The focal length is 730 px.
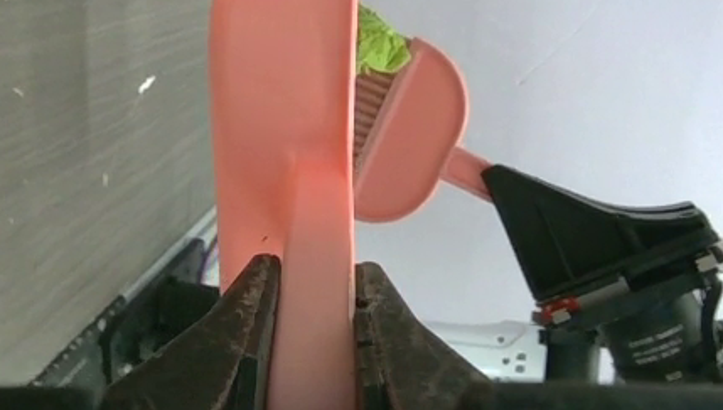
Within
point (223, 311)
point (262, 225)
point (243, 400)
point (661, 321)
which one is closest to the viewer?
point (243, 400)

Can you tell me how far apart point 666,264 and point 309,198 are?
1.026 feet

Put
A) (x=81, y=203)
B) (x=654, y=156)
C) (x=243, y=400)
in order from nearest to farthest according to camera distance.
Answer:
(x=243, y=400) < (x=81, y=203) < (x=654, y=156)

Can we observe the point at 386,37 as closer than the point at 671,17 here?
Yes

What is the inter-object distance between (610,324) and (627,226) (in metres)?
0.06

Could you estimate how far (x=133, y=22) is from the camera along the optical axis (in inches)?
20.07

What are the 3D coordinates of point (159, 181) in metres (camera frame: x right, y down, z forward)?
(-0.169, -0.020, 0.597)

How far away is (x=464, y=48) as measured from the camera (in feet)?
2.65

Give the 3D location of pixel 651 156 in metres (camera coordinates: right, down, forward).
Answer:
(0.322, -0.055, 0.827)

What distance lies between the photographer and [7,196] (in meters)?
0.38

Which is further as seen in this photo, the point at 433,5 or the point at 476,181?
the point at 433,5

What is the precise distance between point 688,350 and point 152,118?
0.40 m

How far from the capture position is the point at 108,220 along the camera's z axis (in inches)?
20.07

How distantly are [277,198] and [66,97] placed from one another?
0.32 metres

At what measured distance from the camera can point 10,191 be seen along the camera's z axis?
386 mm

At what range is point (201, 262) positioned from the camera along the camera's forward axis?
2.302 feet

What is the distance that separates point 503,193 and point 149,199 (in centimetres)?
29.4

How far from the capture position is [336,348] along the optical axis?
0.344ft

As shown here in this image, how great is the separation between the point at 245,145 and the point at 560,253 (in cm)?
29.6

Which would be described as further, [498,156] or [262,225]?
[498,156]

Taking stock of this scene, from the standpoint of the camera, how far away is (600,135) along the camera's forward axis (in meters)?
0.82

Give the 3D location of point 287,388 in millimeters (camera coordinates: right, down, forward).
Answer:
(-10, 25, 99)

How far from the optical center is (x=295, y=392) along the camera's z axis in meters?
0.10
